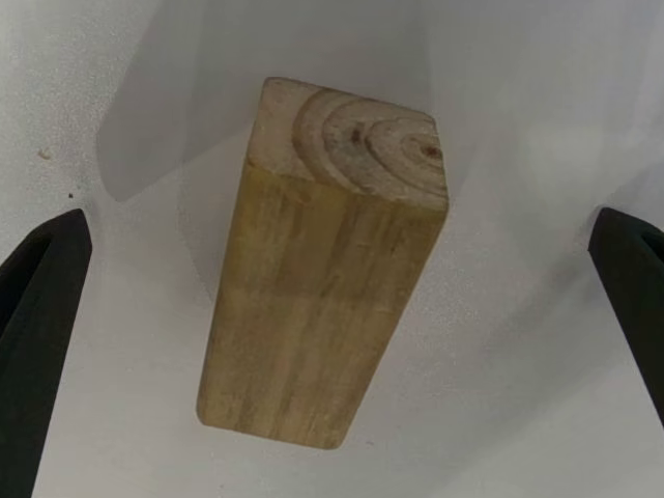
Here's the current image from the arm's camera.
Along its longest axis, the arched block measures 6.5 centimeters.
